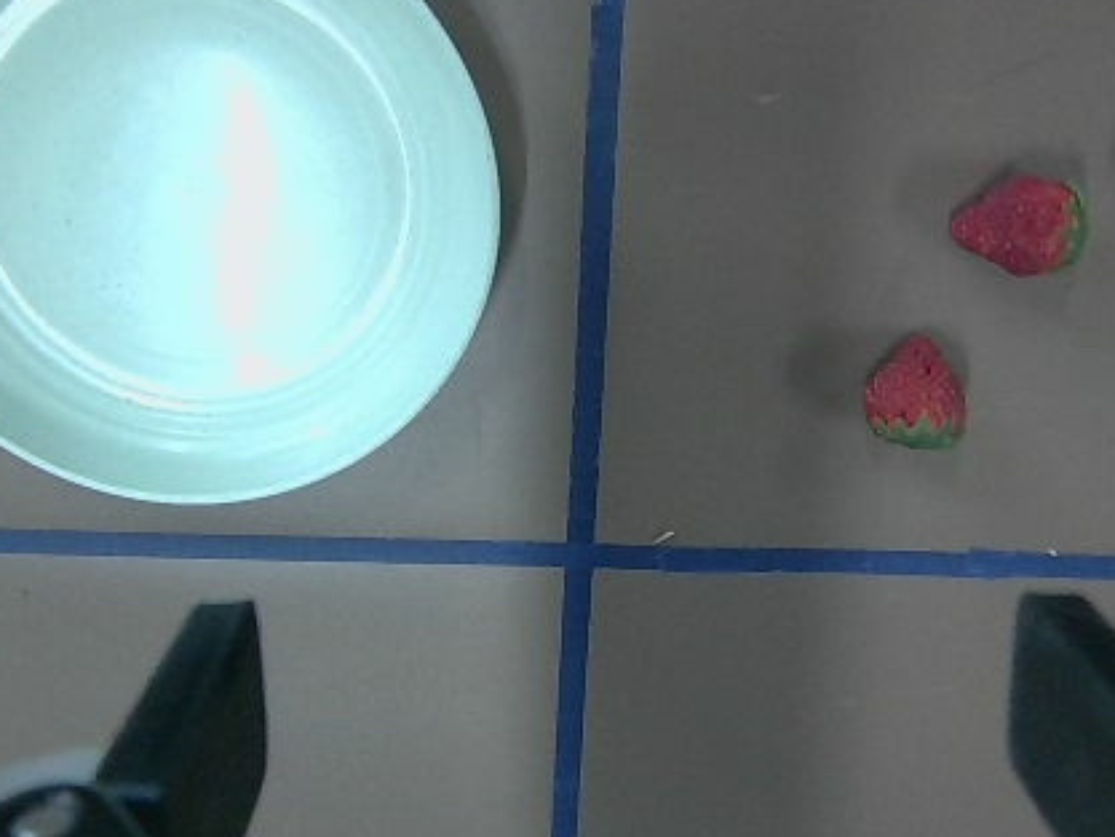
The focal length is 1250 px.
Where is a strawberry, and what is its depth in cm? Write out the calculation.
Pixel: (913, 399)
Opposite edges: (914, 335), (914, 447)
Apparent size = 447 − 335 = 112 px
Physical size ≈ 3.7 cm
Depth = focal length × physical size / apparent size = 1250 × 3.7 / 112 = 41.3 cm
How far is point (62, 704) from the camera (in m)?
0.459
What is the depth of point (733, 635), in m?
0.450
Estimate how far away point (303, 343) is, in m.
0.405
